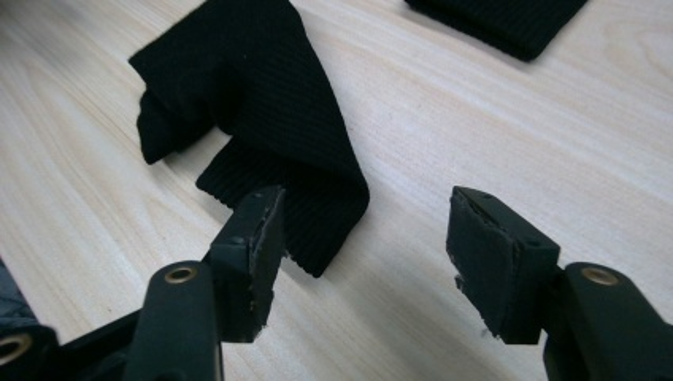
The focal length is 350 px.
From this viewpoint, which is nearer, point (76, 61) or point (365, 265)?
point (365, 265)

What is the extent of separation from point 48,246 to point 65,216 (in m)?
0.015

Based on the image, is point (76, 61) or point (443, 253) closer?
point (443, 253)

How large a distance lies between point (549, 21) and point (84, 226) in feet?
0.773

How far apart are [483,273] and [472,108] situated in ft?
0.314

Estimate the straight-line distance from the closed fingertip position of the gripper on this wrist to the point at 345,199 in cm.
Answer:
2.7

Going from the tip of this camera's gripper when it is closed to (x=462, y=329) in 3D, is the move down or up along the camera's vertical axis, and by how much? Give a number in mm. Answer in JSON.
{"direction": "down", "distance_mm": 41}

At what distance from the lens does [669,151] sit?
12.9cm

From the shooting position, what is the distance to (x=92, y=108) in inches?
7.52

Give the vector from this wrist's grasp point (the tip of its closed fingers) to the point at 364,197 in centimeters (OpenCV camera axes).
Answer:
(0.2, -0.4, 2.5)

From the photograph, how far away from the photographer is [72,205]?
0.548 feet

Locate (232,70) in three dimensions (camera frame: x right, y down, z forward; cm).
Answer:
(-4.9, -5.7, 16.4)

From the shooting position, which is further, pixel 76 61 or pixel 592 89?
pixel 76 61

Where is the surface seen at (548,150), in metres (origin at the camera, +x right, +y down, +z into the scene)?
(0.085, -0.016, 0.137)

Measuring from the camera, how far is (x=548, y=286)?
0.214 feet

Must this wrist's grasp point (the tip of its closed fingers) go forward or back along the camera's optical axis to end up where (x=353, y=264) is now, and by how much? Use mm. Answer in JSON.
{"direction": "forward", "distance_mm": 20}

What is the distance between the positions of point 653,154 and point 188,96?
19.1 cm

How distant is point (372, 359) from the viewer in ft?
0.388

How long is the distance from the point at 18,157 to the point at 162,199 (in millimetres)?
99

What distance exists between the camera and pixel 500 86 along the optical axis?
15.2 centimetres

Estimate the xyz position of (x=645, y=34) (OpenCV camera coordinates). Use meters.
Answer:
(0.134, -0.068, 0.149)

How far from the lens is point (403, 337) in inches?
4.69

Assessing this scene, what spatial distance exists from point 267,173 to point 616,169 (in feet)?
0.444

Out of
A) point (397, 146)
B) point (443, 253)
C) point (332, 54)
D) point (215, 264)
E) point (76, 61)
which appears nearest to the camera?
point (215, 264)

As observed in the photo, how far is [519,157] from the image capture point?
0.138 meters

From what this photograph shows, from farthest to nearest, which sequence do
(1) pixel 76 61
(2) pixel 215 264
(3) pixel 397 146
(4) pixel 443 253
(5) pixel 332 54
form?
(1) pixel 76 61 > (5) pixel 332 54 > (3) pixel 397 146 > (4) pixel 443 253 > (2) pixel 215 264

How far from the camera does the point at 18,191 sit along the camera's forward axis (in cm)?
17.7
